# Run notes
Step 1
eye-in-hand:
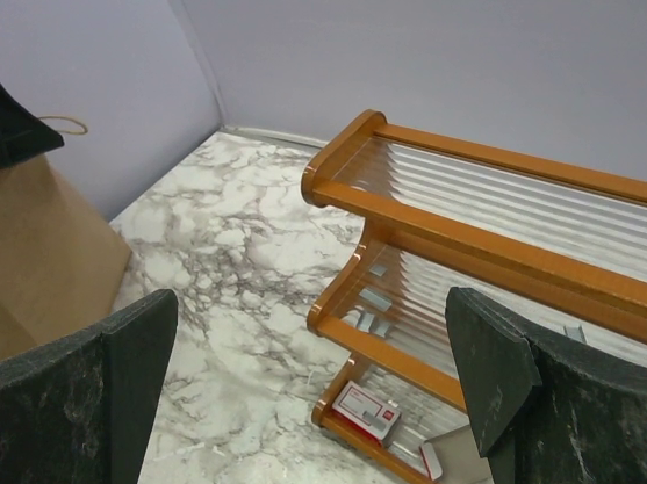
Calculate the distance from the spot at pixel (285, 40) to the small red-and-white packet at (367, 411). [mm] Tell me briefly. Straight line: 628 mm.
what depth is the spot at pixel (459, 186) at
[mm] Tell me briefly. Maybe 329 mm.
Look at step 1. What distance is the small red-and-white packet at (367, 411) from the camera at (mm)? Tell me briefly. Roughly 496 mm.
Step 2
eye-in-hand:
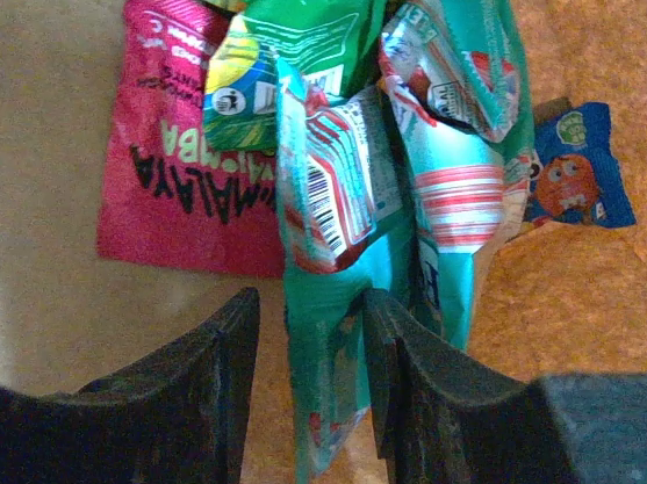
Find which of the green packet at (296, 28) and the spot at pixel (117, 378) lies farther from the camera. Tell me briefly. It's the green packet at (296, 28).
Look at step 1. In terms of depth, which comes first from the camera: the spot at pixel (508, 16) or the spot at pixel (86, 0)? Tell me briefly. The spot at pixel (508, 16) is nearer the lens.
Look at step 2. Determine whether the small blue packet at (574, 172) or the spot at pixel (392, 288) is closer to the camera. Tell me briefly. The spot at pixel (392, 288) is nearer.
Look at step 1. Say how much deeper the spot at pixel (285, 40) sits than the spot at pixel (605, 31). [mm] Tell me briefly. Estimated 277 mm.
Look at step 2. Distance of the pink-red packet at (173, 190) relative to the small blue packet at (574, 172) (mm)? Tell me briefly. I'd say 181 mm.
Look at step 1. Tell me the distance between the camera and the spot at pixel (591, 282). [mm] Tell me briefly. About 246 mm from the camera.
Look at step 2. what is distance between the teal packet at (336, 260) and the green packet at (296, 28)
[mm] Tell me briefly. 78 mm
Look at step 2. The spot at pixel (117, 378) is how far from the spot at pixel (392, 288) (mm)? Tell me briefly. 100 mm or so.
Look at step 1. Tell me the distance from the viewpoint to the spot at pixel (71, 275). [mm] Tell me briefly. About 591 mm from the camera.
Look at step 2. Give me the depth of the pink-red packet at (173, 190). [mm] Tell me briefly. Somewhere near 164 mm.
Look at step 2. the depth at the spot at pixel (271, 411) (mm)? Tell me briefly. About 200 mm.
